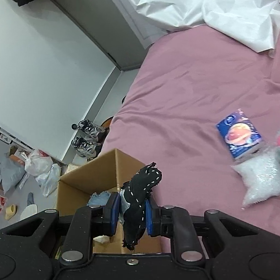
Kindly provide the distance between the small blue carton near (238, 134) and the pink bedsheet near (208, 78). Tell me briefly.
Just about 172mm.

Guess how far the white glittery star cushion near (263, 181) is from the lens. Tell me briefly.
215mm from the camera.

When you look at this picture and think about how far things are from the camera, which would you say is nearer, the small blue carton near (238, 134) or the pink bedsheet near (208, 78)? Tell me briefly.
The closer one is the small blue carton.

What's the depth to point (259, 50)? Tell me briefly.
It's about 334mm away.

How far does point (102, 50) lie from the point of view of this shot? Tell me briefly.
Roughly 1530mm.

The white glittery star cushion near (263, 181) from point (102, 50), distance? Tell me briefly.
I get 1594mm.

